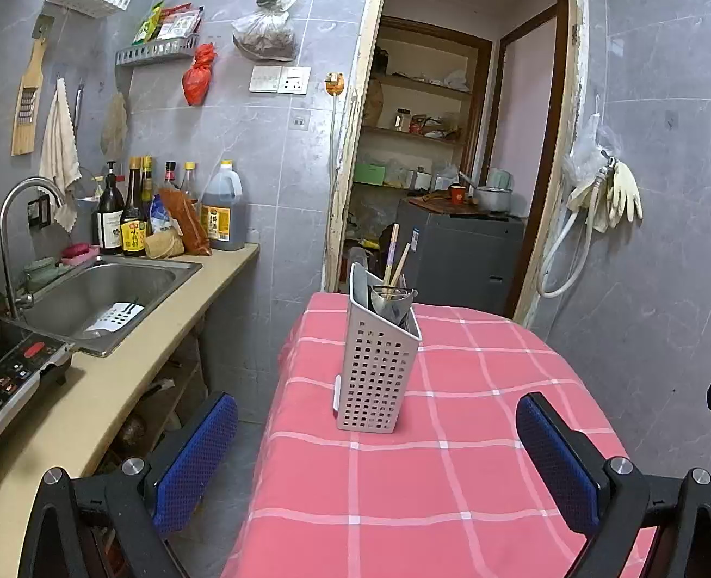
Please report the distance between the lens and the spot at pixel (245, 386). 1.189 m
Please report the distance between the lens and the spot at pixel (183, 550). 0.658 m
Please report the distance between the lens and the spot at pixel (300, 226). 0.985 m
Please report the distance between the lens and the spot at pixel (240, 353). 1.137 m
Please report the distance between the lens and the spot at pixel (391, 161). 2.189 m
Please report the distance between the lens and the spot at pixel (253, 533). 0.216 m
